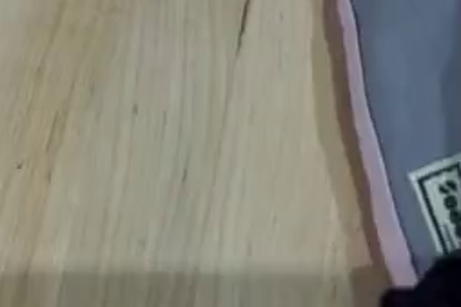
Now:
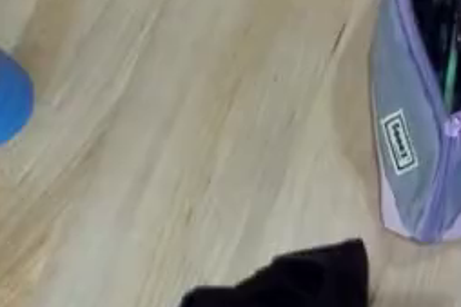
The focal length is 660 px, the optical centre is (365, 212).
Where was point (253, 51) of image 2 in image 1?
[77, 57]
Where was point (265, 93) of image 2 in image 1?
[121, 138]
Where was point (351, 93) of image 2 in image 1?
[288, 116]
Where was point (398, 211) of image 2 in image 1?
out of view
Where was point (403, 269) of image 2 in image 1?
out of view
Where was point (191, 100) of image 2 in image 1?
out of view
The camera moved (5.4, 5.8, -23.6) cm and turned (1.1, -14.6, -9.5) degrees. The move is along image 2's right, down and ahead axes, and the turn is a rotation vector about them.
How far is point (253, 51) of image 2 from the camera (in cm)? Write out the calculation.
In image 1: (77, 57)
Lens distortion: small
Without the rotation = (77, 57) rotated by (-1.1, 14.6, 9.5) degrees = (287, 52)
Shift in x = 287 − 253 = 34 px
Pixels from centre = 287 − 365 = -78 px
Depth = (focal length × move right − pixels from centre × move ahead) / shift = (660 × 5.4 − (-78) × (-23.6)) / 34 = (3564 − 1840.8) / 34 = 1723.2 / 34 = 50.7 cm
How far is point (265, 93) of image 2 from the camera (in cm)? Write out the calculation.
In image 1: (121, 138)
Lens distortion: small
Without the rotation = (121, 138) rotated by (-1.1, 14.6, 9.5) degrees = (312, 131)
Shift in x = 312 − 265 = 47 px
Pixels from centre = 312 − 365 = -53 px
Depth = (focal length × move right − pixels from centre × move ahead) / shift = (660 × 5.4 − (-53) × (-23.6)) / 47 = (3564 − 1250.8) / 47 = 2313.2 / 47 = 49.2 cm
